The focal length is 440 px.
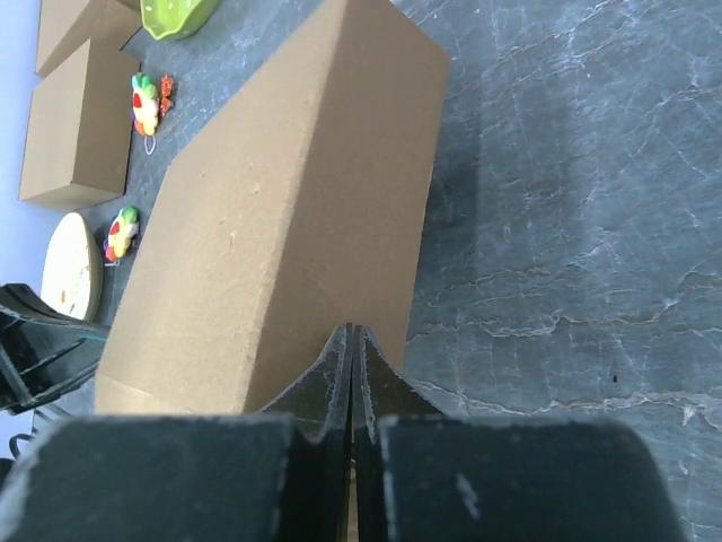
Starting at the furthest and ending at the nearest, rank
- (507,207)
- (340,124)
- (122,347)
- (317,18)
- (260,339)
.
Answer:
(122,347)
(507,207)
(317,18)
(340,124)
(260,339)

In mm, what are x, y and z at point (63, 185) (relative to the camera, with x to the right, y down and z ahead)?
(-365, -107, 540)

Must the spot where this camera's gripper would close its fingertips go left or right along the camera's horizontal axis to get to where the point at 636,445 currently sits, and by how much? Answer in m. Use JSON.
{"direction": "right", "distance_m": 0.023}

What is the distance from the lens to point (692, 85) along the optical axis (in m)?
0.190

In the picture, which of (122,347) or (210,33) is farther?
(210,33)

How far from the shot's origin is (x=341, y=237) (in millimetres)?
155

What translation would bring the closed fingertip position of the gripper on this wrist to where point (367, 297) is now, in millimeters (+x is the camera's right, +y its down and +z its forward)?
(5, -12, 10)

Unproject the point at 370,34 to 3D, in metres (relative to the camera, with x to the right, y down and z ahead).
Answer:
(0.005, -0.092, 0.170)

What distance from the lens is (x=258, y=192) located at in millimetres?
171

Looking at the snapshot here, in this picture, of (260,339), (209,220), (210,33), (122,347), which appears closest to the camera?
(260,339)

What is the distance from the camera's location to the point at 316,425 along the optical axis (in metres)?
0.071

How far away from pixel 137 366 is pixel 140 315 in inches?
1.74

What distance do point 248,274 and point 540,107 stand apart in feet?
0.588

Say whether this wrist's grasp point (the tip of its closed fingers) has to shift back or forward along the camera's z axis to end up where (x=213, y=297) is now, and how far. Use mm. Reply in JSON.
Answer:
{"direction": "forward", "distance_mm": 28}

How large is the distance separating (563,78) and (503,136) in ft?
0.130

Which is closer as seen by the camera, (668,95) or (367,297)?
(367,297)

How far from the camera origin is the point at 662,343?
18.9cm

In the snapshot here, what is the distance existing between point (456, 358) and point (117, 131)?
0.529 meters

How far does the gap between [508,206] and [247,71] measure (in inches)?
11.80

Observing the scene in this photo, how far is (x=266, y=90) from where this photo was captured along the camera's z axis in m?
0.203

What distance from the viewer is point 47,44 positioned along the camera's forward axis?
2.168ft

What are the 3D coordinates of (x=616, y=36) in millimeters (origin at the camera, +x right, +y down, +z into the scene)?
(125, -114, 212)

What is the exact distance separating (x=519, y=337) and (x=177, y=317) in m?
0.172

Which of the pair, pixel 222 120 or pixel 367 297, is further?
pixel 222 120

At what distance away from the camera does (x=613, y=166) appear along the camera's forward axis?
8.18 inches

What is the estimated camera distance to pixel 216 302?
0.175 metres

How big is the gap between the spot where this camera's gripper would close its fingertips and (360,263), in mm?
26
